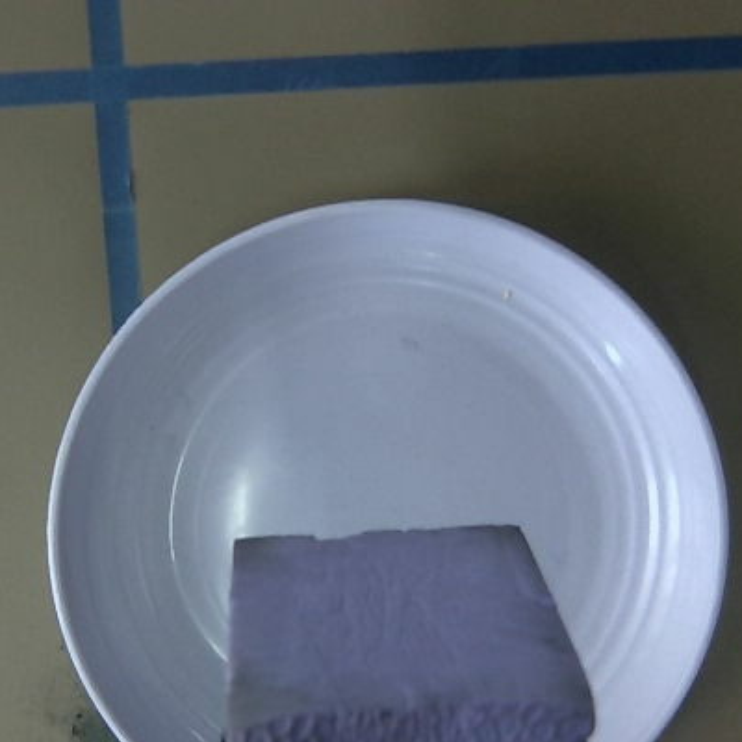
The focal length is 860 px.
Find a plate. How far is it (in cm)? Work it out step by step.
Pixel: (362, 366)
Opposite edges: (50, 509), (723, 477)
Span in pixels = √((723 − 50)² + (509 − 477)²) = 674 px
Real span ≈ 19.5 cm
Depth = focal length × real span ÷ span in pixels = 860 × 19.5 ÷ 674 = 24.9 cm
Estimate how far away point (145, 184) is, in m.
0.263
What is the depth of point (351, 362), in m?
0.266
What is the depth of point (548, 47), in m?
0.257
